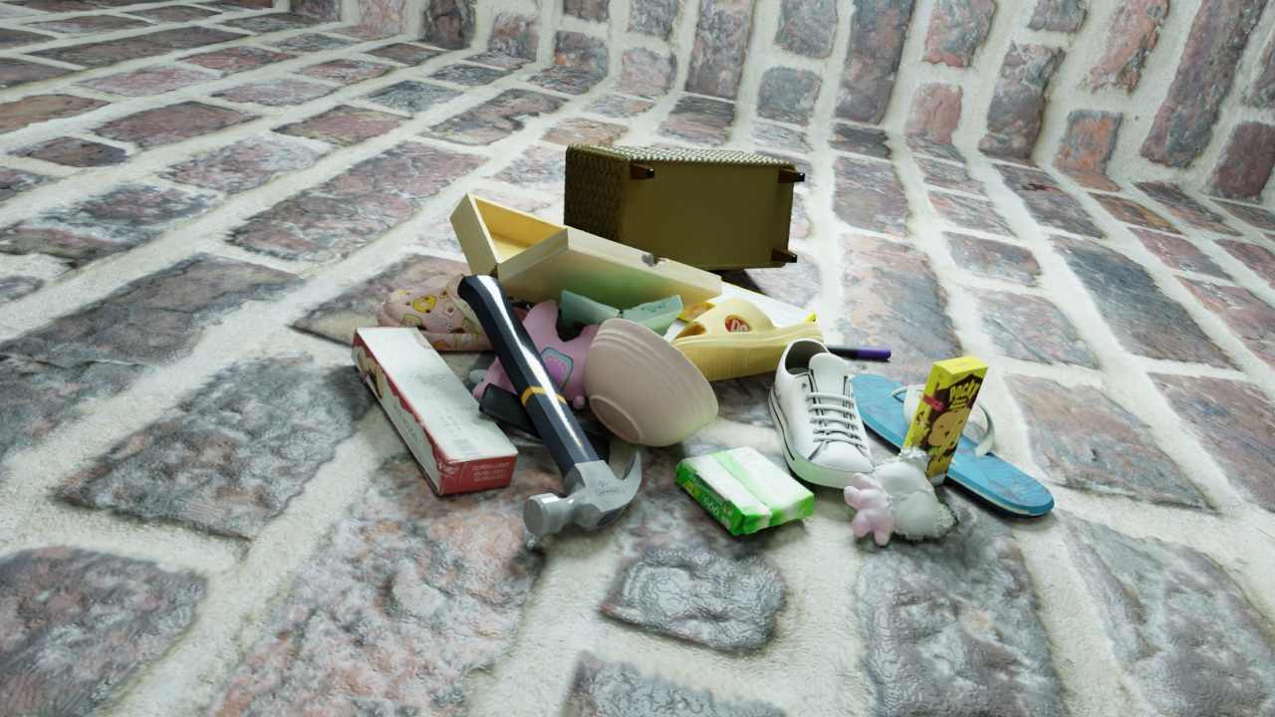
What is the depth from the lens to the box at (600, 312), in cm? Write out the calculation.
Edge pixels: (559, 308), (681, 312)
Physical size parallel to the image plane ≈ 14.2 cm
Apparent size = sqrt((681 - 559)^2 + (312 - 308)^2) = 122 px
Focal length ≈ 910 px
Depth = focal length * physical size / apparent size = 910 * 14.2 / 122 = 105.9 cm
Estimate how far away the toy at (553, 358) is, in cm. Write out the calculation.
Edge pixels: (472, 392), (585, 393)
Physical size parallel to the image plane ≈ 12.3 cm
Apparent size = sqrt((585 - 472)^2 + (393 - 392)^2) = 113 px
Depth = focal length * physical size / apparent size = 910 * 12.3 / 113 = 99.1 cm
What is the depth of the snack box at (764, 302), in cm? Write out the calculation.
Edge pixels: (684, 309), (816, 315)
Physical size parallel to the image plane ≈ 18.4 cm
Apparent size = sqrt((816 - 684)^2 + (315 - 309)^2) = 132 px
Depth = focal length * physical size / apparent size = 910 * 18.4 / 132 = 126.8 cm
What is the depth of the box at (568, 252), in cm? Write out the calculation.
Edge pixels: (453, 213), (714, 297)
Physical size parallel to the image plane ≈ 33.2 cm
Apparent size = sqrt((714 - 453)^2 + (297 - 213)^2) = 274 px
Depth = focal length * physical size / apparent size = 910 * 33.2 / 274 = 110.3 cm
